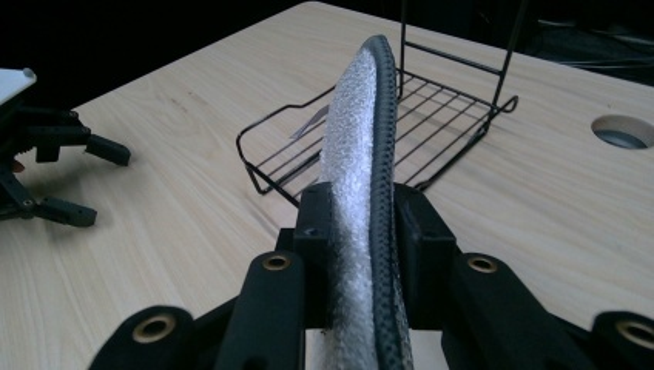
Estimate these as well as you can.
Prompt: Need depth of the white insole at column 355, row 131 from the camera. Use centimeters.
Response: It's about 10.6 cm away.

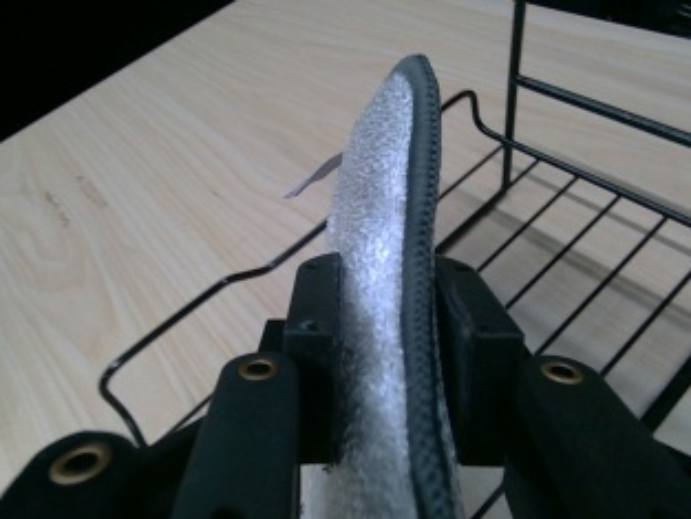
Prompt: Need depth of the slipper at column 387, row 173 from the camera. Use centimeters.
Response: It's about 10.2 cm away.

